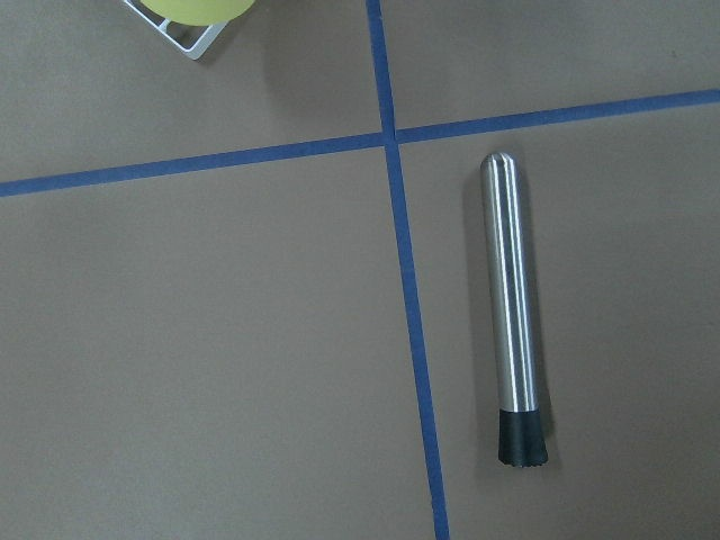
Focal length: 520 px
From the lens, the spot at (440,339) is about 369 mm away.
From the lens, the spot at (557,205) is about 368 mm away.
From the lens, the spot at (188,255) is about 370 mm away.
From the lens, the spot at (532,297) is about 369 mm away.
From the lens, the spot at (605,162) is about 367 mm away.
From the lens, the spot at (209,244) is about 369 mm away.
